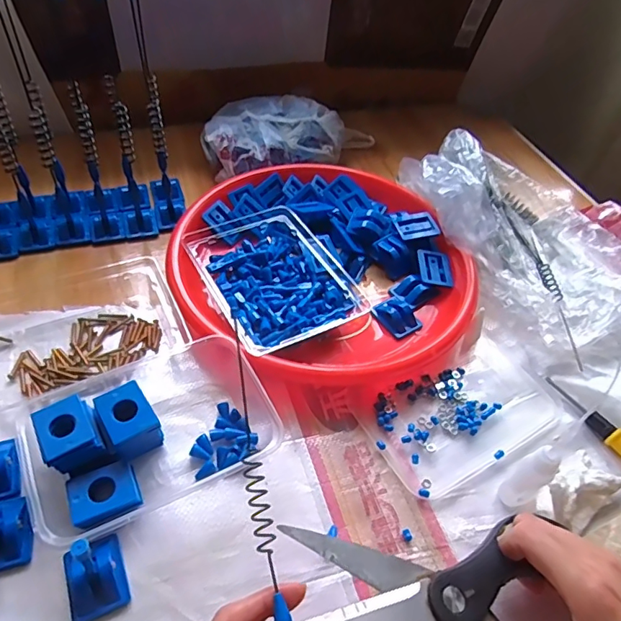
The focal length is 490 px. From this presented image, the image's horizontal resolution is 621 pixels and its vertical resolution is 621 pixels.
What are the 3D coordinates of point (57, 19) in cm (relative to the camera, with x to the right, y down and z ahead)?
(-30.3, -34.8, 58.5)

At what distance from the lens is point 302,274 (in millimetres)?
489

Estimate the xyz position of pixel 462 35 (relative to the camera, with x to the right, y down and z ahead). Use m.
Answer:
(0.226, -0.408, 0.725)

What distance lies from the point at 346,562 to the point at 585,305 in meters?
0.355

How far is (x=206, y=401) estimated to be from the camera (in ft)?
1.341

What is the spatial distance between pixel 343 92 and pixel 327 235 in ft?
1.186

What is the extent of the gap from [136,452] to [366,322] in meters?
0.234

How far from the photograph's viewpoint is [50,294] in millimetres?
468

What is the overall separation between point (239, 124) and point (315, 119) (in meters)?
0.098

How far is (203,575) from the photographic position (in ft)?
1.053

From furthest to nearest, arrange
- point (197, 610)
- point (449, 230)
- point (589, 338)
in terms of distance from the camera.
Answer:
point (449, 230)
point (589, 338)
point (197, 610)

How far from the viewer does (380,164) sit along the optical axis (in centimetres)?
67.9

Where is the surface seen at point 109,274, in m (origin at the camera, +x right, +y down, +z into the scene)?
(-0.205, -0.036, 0.498)

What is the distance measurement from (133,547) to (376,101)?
0.717 metres

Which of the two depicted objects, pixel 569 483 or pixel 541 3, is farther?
pixel 541 3

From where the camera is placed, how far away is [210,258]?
0.506 m

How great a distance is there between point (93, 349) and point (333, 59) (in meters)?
0.560

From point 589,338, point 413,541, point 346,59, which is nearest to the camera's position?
point 413,541

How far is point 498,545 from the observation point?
0.312m

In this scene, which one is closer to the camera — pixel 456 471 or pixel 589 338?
pixel 456 471

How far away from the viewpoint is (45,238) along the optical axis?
0.509 meters

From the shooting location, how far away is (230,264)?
1.608 feet

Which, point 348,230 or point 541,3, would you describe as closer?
point 348,230
